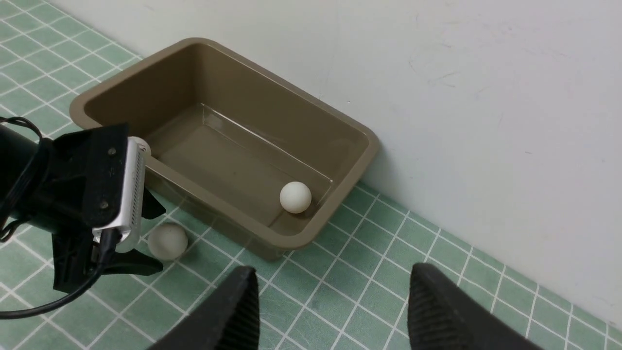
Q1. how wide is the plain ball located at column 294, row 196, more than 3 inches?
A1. no

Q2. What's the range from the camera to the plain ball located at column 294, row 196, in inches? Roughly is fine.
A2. about 21 inches

